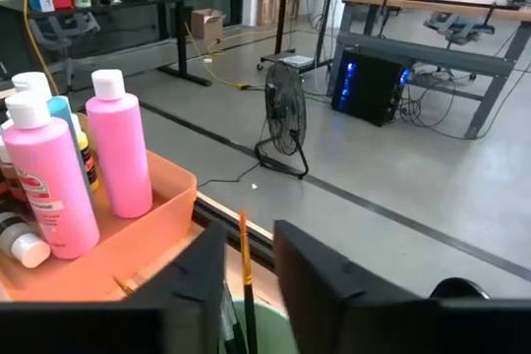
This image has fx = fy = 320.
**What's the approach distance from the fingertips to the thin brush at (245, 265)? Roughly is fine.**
4 centimeters

